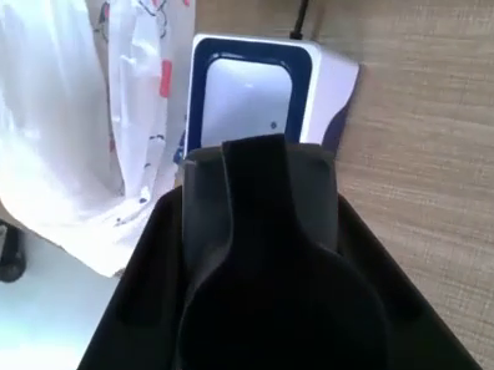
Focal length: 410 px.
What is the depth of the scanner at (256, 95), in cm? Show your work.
True span ~ 10.6 cm
Edges: (189, 92), (350, 101)
Apparent span = sqrt((350 - 189)**2 + (101 - 92)**2) = 161 px
Distance = focal length * true span / apparent span = 410 * 10.6 / 161 = 27.0 cm
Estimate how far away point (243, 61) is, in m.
0.248
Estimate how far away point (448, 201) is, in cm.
25.0
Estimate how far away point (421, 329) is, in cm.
7.9
